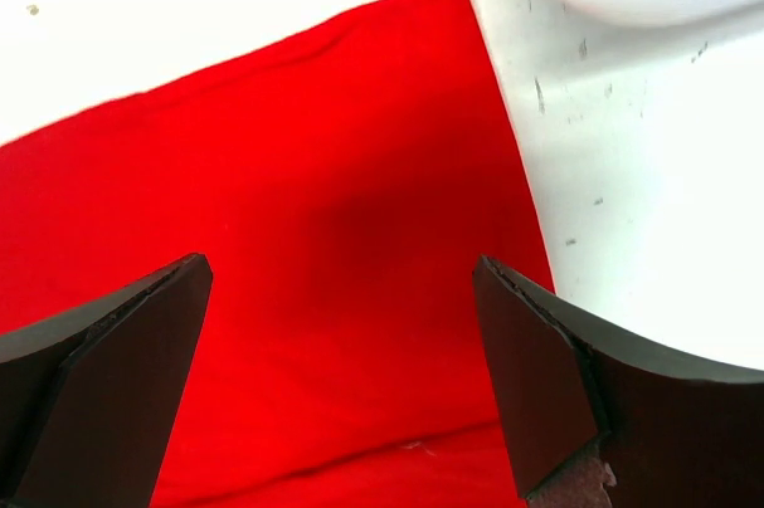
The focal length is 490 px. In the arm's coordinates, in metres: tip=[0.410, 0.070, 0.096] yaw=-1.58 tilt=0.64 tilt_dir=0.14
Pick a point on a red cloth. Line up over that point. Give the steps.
Red cloth: pixel (340, 169)
Spot straight below the gripper: (368, 203)
Gap right in the image ~ -0.013 m
Gap up in the image ~ 0.016 m
Image right, in the arm's axes = (cos(yaw), sin(yaw)) = (cos(-1.58), sin(-1.58)) = (-0.009, -1.000)
Image up, in the arm's axes = (-sin(yaw), cos(yaw)) = (1.000, -0.009)
Move = gap right * image right + gap up * image up = -0.013 * (-0.009, -1.000) + 0.016 * (1.000, -0.009) = (0.016, 0.013) m
Goal = tip + move = (0.410, 0.070) + (0.016, 0.013) = (0.426, 0.083) m
Distance to move = sqrt(0.016**2 + 0.013**2) = 0.021 m
Lined up before moving (within 0.02 m)? 0.021 >= 0.02, so no
